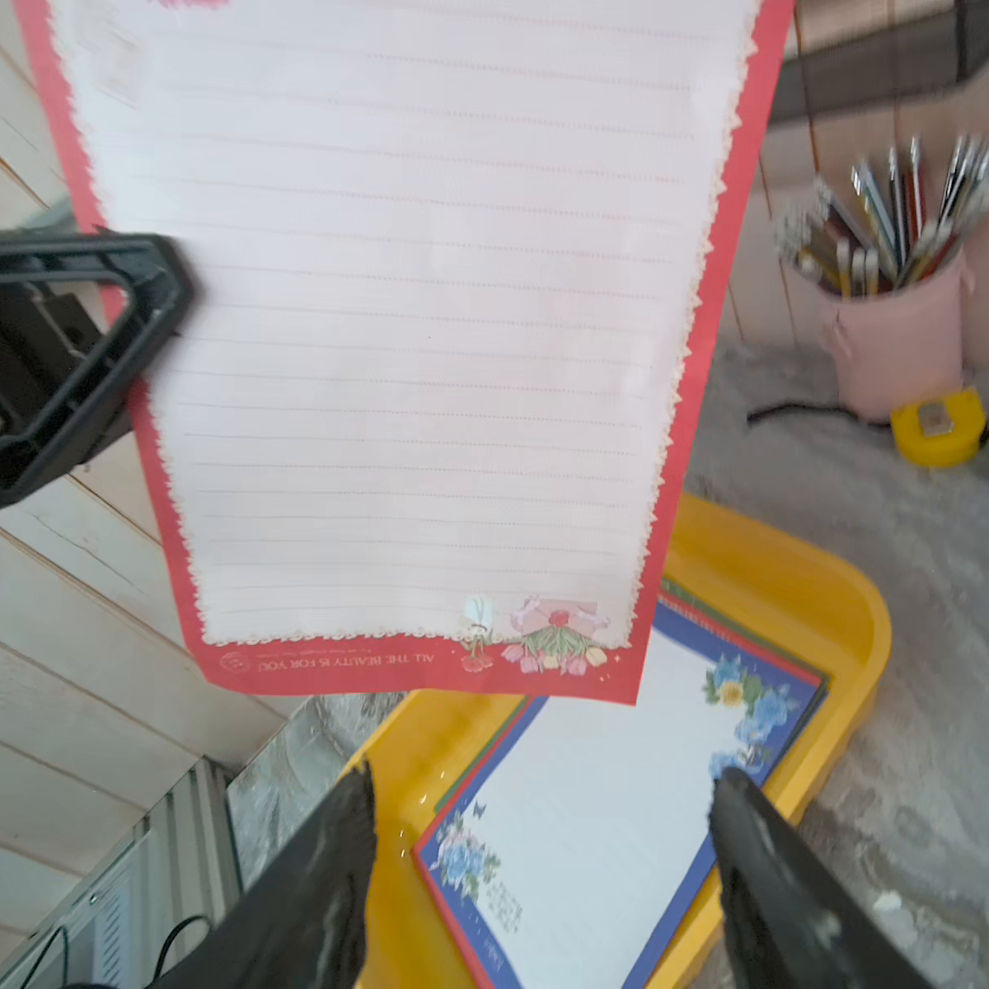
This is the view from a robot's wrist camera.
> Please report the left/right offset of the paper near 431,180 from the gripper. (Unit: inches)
left by 1.2
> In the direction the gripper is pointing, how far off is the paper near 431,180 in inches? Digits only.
3.6
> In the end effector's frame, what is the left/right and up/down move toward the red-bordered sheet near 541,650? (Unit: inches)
left by 0.1 / down by 2.0
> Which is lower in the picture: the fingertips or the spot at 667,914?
the spot at 667,914
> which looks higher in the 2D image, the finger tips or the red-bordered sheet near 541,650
the red-bordered sheet near 541,650
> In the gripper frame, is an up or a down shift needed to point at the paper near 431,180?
up
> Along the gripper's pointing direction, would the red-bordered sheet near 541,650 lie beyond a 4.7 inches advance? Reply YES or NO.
NO
